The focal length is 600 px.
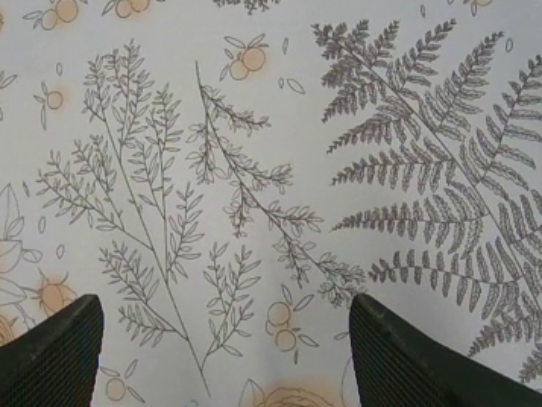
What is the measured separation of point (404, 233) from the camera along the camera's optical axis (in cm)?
22.9

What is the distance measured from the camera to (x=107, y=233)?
0.254 metres

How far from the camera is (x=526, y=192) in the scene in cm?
22.2

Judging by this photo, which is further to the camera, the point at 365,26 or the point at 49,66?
the point at 49,66

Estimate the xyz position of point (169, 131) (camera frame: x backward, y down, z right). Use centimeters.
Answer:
(-25.4, -3.1, -4.4)

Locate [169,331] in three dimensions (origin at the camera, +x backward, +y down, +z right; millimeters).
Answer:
(-242, 53, -42)

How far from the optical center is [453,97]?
0.762ft

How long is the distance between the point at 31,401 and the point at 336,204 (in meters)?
0.159

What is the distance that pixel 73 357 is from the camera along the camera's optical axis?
11.9 cm

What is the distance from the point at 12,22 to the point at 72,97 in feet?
0.171

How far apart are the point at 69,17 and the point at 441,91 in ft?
0.551

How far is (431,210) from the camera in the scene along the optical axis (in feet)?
0.749

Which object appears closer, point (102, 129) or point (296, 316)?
point (296, 316)

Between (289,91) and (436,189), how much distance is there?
0.229ft

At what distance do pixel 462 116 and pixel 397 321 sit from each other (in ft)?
0.422

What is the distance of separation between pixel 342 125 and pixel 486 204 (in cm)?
6.2

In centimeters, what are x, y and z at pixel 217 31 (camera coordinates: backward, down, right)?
(-25.6, -7.3, -2.3)

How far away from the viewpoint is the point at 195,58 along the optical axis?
0.256 meters

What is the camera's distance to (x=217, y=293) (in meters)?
0.240

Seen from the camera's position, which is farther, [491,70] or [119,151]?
[119,151]

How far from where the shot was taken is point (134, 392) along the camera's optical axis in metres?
0.242
